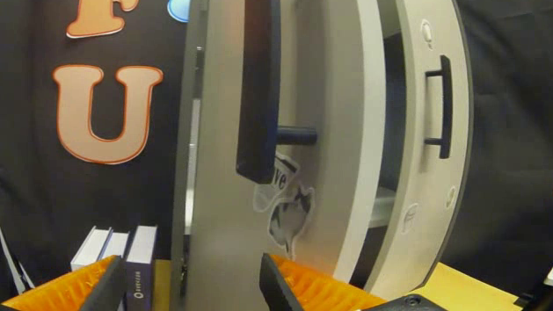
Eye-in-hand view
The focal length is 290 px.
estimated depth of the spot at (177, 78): 70 cm
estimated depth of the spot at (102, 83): 62 cm
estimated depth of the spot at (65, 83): 58 cm
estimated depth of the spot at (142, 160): 71 cm
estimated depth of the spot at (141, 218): 74 cm
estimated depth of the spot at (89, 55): 59 cm
